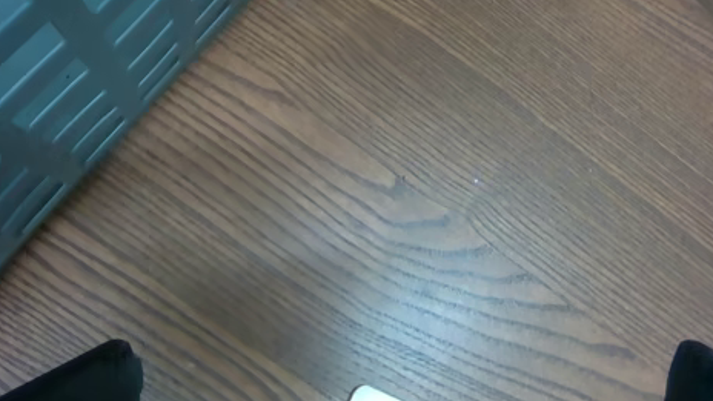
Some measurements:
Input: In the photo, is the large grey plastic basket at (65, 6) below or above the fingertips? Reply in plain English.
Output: In the photo, the large grey plastic basket at (65, 6) is above the fingertips.
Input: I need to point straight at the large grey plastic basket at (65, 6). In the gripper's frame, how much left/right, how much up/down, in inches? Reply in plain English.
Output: The sideways and vertical offset from the gripper's axis to the large grey plastic basket at (65, 6) is 3.3 in to the left and 2.3 in up.
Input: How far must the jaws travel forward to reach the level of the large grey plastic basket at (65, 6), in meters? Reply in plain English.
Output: Projected onto the approach axis, the distance from the fingertips to the large grey plastic basket at (65, 6) comes to 0.064 m.
